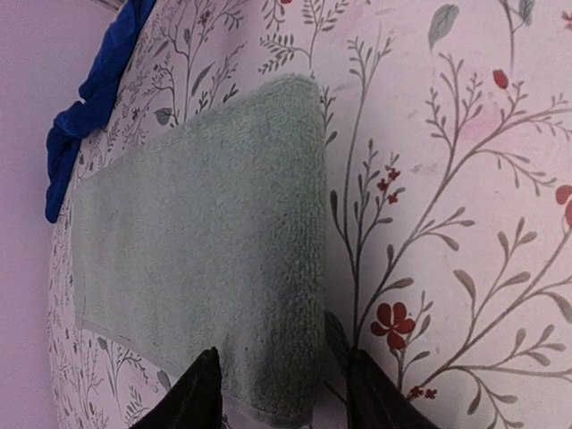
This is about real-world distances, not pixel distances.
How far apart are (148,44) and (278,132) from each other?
268 millimetres

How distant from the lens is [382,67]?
109 millimetres

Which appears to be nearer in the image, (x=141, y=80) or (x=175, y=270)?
(x=175, y=270)

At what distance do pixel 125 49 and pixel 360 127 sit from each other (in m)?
0.326

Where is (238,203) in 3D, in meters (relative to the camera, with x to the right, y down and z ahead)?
(-0.018, -0.003, 0.121)

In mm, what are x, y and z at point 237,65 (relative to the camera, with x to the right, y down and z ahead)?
(-27, -86, 166)

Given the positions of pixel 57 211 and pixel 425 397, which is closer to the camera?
pixel 425 397

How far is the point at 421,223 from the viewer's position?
92mm

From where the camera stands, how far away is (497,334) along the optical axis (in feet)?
0.230

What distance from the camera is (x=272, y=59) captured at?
5.87 inches

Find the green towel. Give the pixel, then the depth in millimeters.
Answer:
(206, 251), 130 millimeters

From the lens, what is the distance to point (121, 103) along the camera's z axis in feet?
0.930

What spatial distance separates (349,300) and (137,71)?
12.16 inches

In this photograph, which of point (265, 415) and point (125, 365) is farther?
point (125, 365)

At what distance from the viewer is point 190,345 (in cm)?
13.0

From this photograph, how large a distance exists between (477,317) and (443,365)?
19 millimetres

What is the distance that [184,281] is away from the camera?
13.8cm

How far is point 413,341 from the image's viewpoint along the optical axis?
86mm
